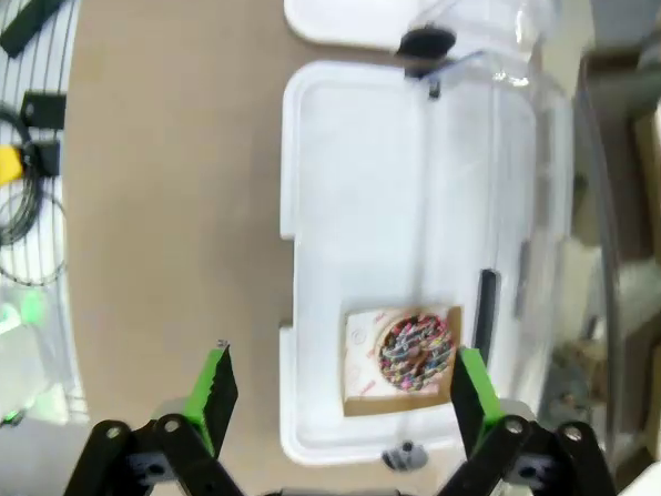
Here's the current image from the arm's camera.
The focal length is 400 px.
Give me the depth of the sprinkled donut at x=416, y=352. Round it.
Roughly 0.43 m.
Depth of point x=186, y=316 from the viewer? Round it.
Roughly 0.43 m.
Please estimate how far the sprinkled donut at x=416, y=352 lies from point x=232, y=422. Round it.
Roughly 0.24 m.
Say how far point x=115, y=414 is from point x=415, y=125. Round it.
Roughly 0.50 m.
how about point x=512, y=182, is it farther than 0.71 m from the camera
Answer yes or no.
No.
